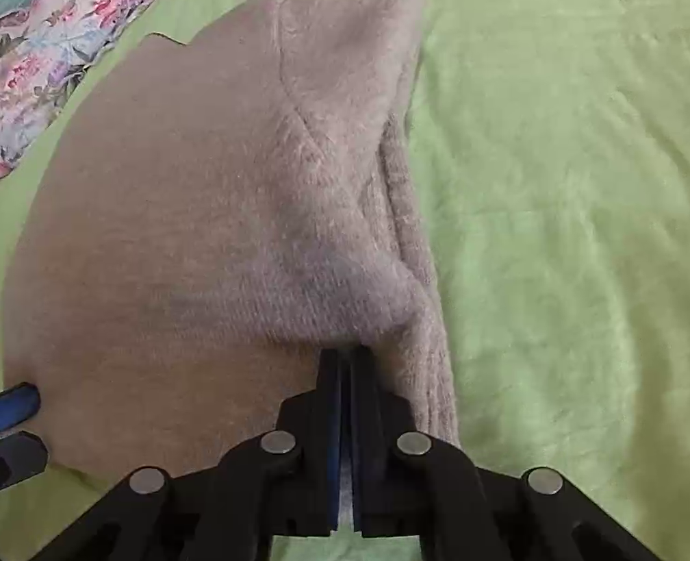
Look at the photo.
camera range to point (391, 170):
155 mm
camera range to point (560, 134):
173 mm
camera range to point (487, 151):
183 mm
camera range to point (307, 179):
128 mm
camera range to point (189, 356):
139 mm
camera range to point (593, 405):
120 mm
